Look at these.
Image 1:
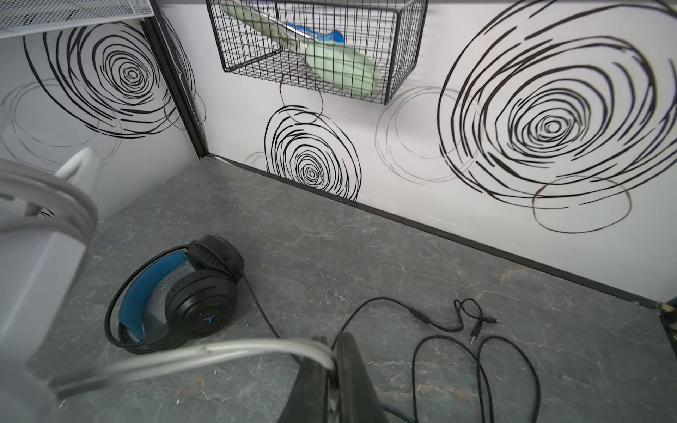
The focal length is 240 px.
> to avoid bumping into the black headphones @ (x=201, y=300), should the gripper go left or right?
right
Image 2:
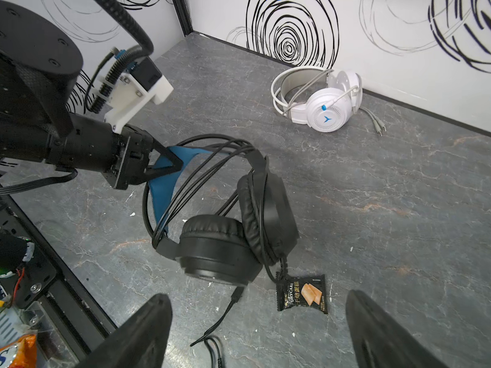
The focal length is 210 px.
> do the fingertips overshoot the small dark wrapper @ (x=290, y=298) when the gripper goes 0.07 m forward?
nope
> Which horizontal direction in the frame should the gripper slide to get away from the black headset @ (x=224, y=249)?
right
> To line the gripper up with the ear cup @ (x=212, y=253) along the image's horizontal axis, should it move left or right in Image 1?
left
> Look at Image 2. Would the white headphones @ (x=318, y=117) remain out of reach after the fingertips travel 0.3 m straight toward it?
yep
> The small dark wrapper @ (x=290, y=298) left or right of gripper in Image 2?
right
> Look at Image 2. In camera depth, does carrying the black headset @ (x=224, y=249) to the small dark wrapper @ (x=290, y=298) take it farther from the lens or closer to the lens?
farther
